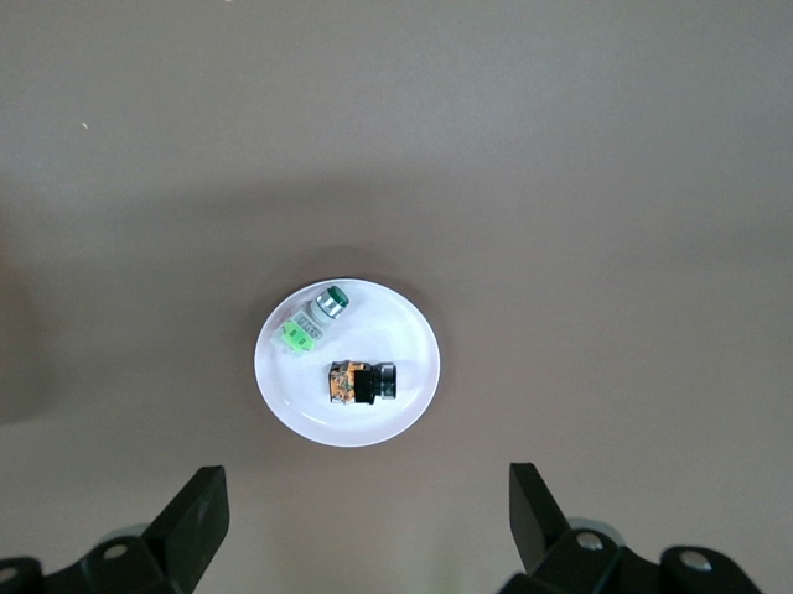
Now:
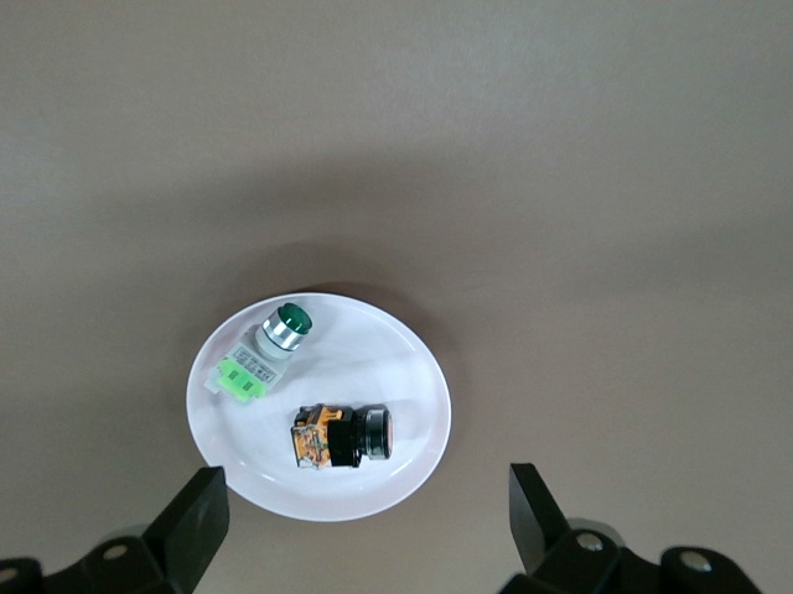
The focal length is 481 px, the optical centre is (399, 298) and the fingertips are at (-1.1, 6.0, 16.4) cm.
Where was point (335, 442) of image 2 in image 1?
[358, 385]
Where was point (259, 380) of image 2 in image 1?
[311, 337]
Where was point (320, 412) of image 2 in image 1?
[347, 365]
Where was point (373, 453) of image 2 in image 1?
[385, 394]
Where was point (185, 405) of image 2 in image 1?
[253, 355]
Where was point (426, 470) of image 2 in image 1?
[419, 411]
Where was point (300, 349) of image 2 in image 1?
[338, 319]
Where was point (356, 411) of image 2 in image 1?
[373, 366]
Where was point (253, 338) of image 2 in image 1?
[308, 308]
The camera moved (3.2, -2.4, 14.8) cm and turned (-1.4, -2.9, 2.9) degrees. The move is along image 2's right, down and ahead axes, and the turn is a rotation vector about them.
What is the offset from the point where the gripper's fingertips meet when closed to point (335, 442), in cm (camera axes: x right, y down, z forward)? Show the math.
Same point in image 1: (358, 385)
Lens distortion: small
With the camera's turn undone = (358, 385) rotated by (1.4, 2.9, -2.9) degrees = (387, 374)
Parallax in y = 374 - 442 = -68 px
Pixels from centre = 374 - 298 = 76 px
Depth = (focal length · move down - pixels from centre · move ahead) / parallax = (481 · (-2.4) - 76 · 14.8) / (-68) = (-1154.4 - 1124.8) / (-68) = -2279.2 / (-68) = 33.5 cm
Right of the camera = (x - centre x) · depth / focal length = (335 - 399) · 33.5 / 481 = -4.5 cm
Down from the camera = (y - centre y) · depth / focal length = (442 - 298) · 33.5 / 481 = 10.0 cm
From the fingertips = (right, down, depth) - fingertips = (-4.5, 10.0, 33.5) - (-1.1, 6.0, 16.4) = (-3.4, 4.0, 17.1) cm
Between the fingers? no
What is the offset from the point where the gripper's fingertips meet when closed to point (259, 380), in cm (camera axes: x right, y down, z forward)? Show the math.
Same point in image 1: (311, 337)
Lens distortion: small
With the camera's turn undone = (311, 337) rotated by (1.4, 2.9, -2.9) degrees = (338, 329)
Parallax in x = 338 - 259 = 79 px
Pixels from centre = 338 - 399 = -61 px
Depth = (focal length · move right - pixels from centre · move ahead) / parallax = (481 · 3.2 - (-61) · 14.8) / 79 = (1539.2 - (-902.8)) / 79 = 2442 / 79 = 30.9 cm
Right of the camera = (x - centre x) · depth / focal length = (259 - 399) · 30.9 / 481 = -9.0 cm
Down from the camera = (y - centre y) · depth / focal length = (380 - 298) · 30.9 / 481 = 5.3 cm
From the fingertips = (right, down, depth) - fingertips = (-9.0, 5.3, 30.9) - (-1.1, 6.0, 16.4) = (-7.9, -0.7, 14.5) cm
Between the fingers? no
